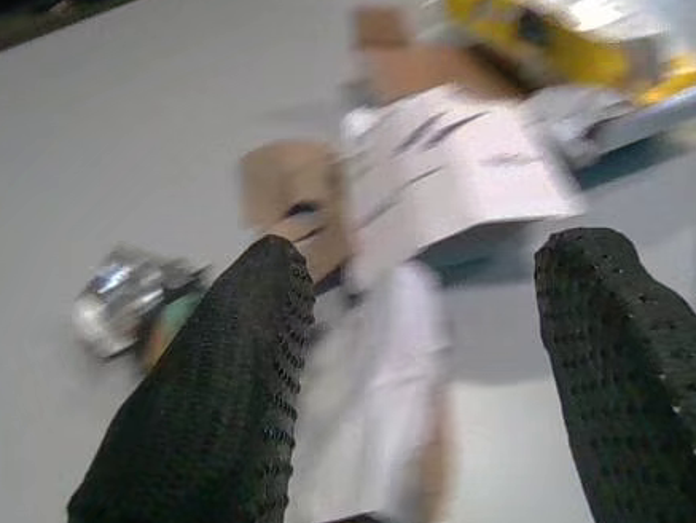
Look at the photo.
Q1. The surface at (621,262) and the surface at (386,220): how much farther off is the second one? I need it in millimeters. Reply in plain English.
A1. The difference in camera distance, the surface at (386,220) minus the surface at (621,262), is 199 mm.

Q2. What's the camera depth reading for the surface at (518,98)? I need it in millimeters. Reply in plain English.
A2. Looking through the camera, the surface at (518,98) is about 433 mm away.

Q3. I need the actual distance from the surface at (381,96) to the surface at (386,220), not the on-screen one. I need it in millimeters. Reply in plain English.
A3. The straight-line distance between the surface at (381,96) and the surface at (386,220) is 162 mm.

Q4. I'd like the distance from the camera to the surface at (376,504). I need it in millimeters. Reply in plain English.
A4. Along the camera's viewing axis, the surface at (376,504) is 204 mm out.

Q5. distance from the surface at (394,495) to the surface at (518,98)? I need it in millimeters. Reply in plain English.
A5. The distance from the surface at (394,495) to the surface at (518,98) is 308 mm.

